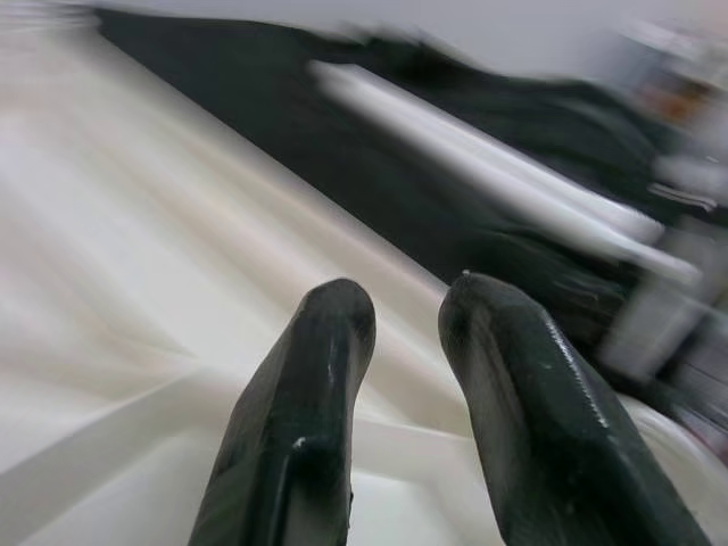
camera range to the spot at <555, 329>: 0.068 m.
distance to the spot at <223, 138> minus distance to the spot at <122, 354>: 0.138 m.
camera-nearest of the spot at <115, 282> and the spot at <51, 134>: The spot at <115, 282>.
